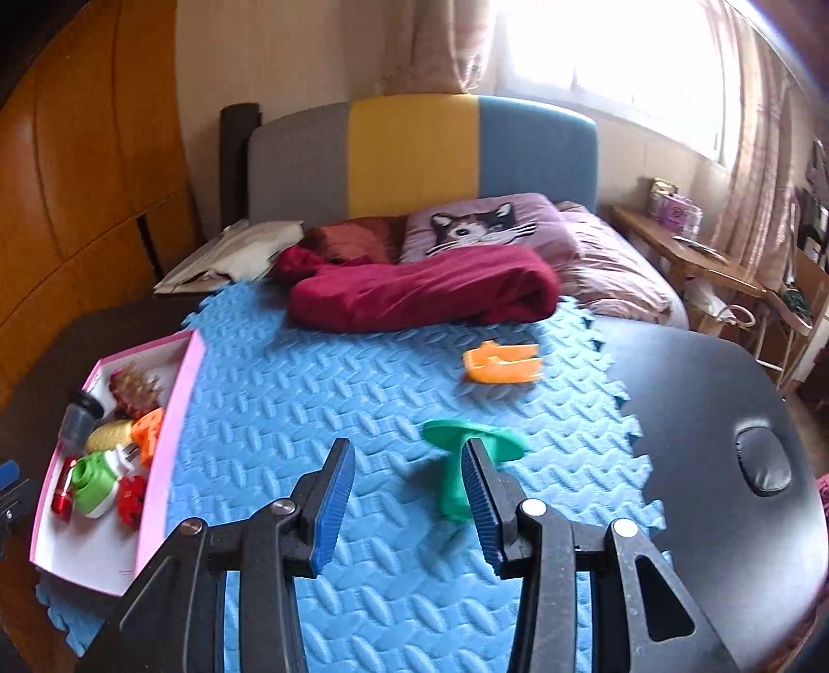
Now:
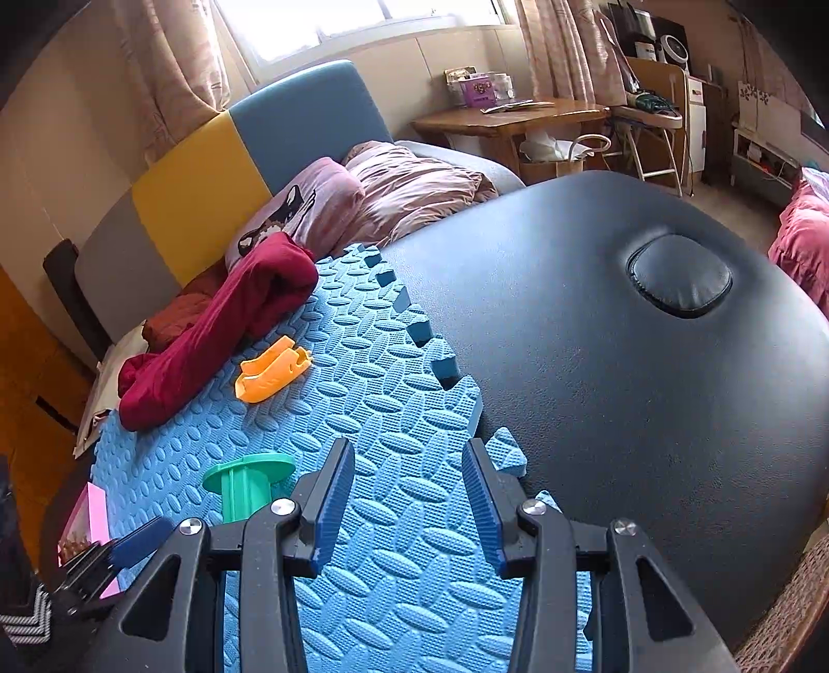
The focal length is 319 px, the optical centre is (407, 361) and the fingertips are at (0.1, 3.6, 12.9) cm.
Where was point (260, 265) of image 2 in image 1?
[536, 273]
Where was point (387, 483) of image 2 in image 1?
[583, 502]
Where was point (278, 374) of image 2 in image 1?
[515, 371]
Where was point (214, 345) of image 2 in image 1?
[448, 303]
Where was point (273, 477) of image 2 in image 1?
[500, 456]
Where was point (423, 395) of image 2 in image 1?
[618, 452]
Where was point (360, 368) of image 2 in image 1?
[577, 407]
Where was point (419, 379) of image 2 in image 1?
[618, 440]
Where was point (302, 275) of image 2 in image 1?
[552, 303]
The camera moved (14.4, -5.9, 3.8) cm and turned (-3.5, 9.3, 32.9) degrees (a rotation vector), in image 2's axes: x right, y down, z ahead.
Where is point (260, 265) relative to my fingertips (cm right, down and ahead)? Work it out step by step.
In image 1: (536, 273)
Lens distortion: too large to triangulate
Estimated depth ~ 25.9 cm
Right of the camera ~ -13.4 cm
Down from the camera ~ -8.8 cm
From the fingertips = (right, down, depth) - fingertips = (-13.4, -8.8, 25.9) - (0.1, 3.6, 12.9) = (-13.5, -12.4, 13.0) cm
Between the fingers? no
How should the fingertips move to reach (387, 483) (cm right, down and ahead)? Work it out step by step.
In image 1: (583, 502)
Lens distortion: too large to triangulate
Estimated depth ~ 18.1 cm
Right of the camera ~ -1.2 cm
Down from the camera ~ 7.3 cm
From the fingertips = (right, down, depth) - fingertips = (-1.2, 7.3, 18.1) - (0.1, 3.6, 12.9) = (-1.3, 3.7, 5.2) cm
Between the fingers? no
